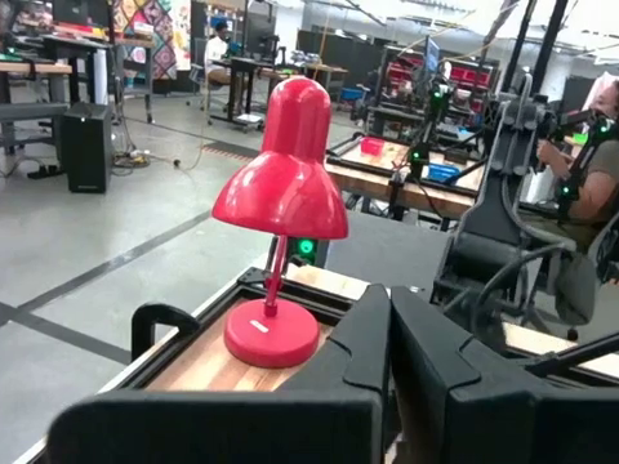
The z-distance from the camera to the spot at pixel x=12, y=267 is 2.31 m.
The spot at pixel x=167, y=32 lies at roughly 5.67 m from the camera.
Along the camera's viewing axis, the spot at pixel x=503, y=244 is 0.39 m out.
Looking through the camera, the spot at pixel x=134, y=152 is about 4.22 m away.
Going straight from the spot at pixel x=609, y=170 to the spot at pixel x=368, y=53 covers 4.16 m.
